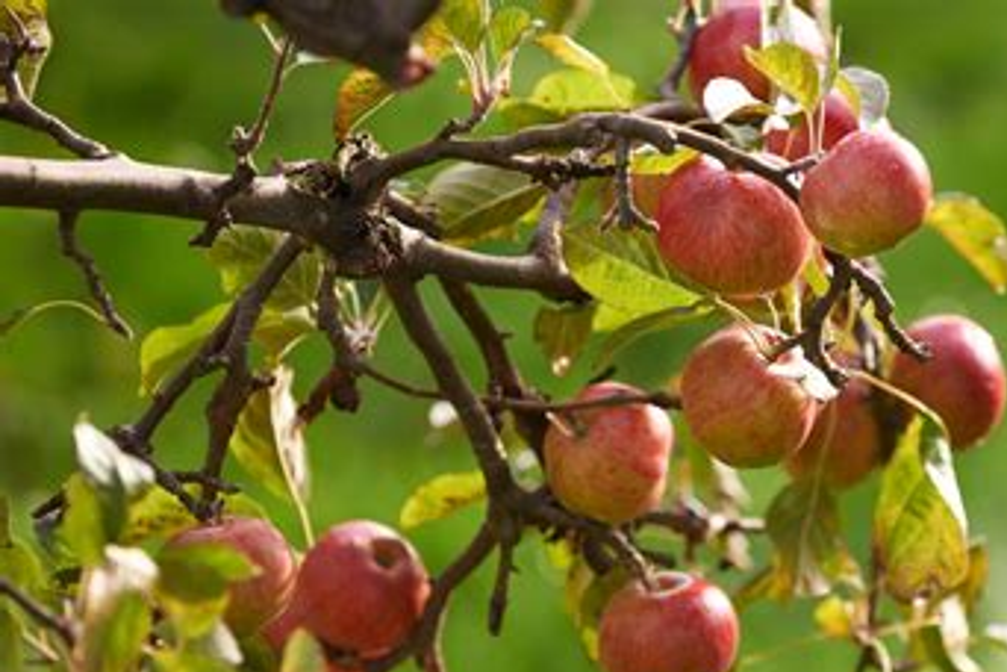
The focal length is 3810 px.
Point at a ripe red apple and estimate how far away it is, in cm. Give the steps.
Position in the image: (731, 231)
Endpoints: (663, 193), (802, 266)
Span in the image = sqrt((802 - 663)**2 + (266 - 193)**2) = 157 px
Actual span ~ 6.6 cm
Distance from the camera = focal length * actual span / span in the image = 3810 * 6.6 / 157 = 160.2 cm
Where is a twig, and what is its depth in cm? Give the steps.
Position in the image: (239, 364)
Endpoints: (204, 502), (287, 237)
Span in the image = sqrt((287 - 204)**2 + (502 - 237)**2) = 278 px
Actual span ~ 12.1 cm
Distance from the camera = focal length * actual span / span in the image = 3810 * 12.1 / 278 = 165.8 cm
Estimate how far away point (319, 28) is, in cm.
138.4
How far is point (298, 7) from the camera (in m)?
1.395
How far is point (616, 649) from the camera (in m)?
1.785
